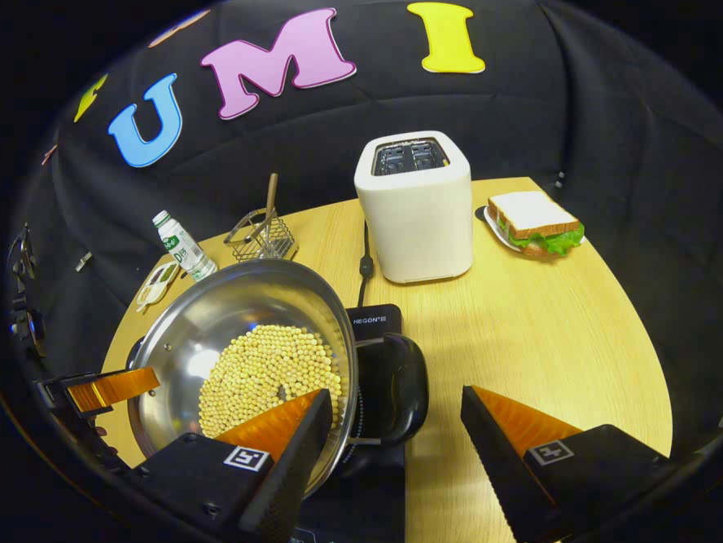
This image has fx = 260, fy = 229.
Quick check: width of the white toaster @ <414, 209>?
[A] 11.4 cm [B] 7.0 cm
[A] 11.4 cm
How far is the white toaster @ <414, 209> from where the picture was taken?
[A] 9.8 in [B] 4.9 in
[A] 9.8 in
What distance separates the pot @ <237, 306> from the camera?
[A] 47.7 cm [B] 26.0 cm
[B] 26.0 cm
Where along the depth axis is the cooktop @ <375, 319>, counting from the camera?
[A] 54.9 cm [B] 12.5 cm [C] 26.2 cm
[C] 26.2 cm
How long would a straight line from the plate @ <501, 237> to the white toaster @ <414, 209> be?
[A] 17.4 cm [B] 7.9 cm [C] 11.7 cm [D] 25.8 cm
[A] 17.4 cm
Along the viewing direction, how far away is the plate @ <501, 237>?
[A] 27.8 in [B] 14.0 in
[B] 14.0 in
